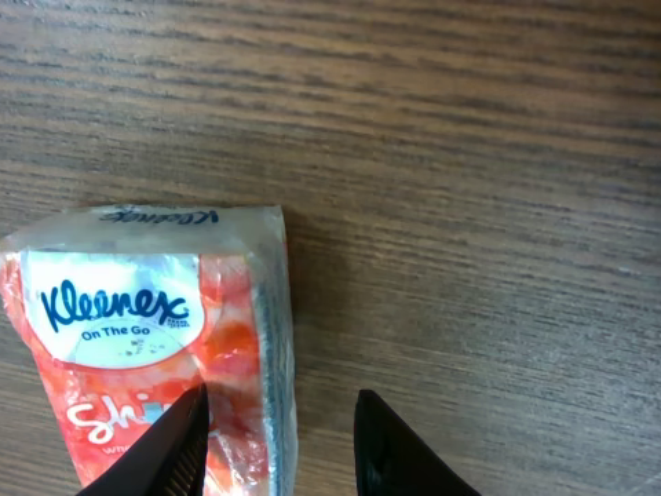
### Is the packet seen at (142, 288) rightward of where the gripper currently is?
No

